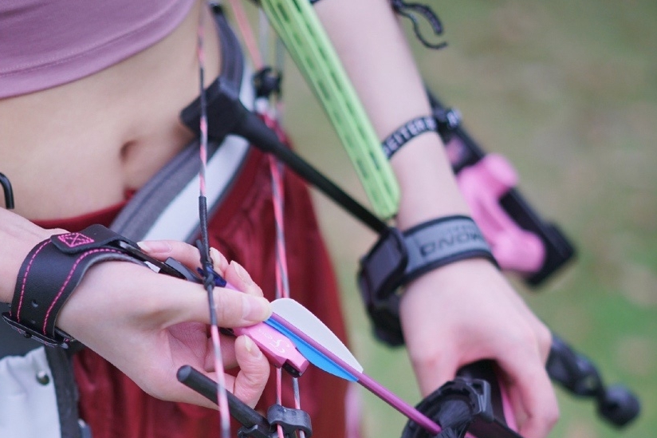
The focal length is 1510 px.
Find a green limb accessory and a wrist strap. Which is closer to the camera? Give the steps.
Green limb accessory: at (328, 78), depth ~ 90.7 cm
Wrist strap: at (64, 277), depth ~ 72.2 cm
Depths: 72.2 < 90.7
Closer: wrist strap
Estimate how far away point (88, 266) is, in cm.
72.4
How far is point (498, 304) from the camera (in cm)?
86.9
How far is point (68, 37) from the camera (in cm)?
80.1
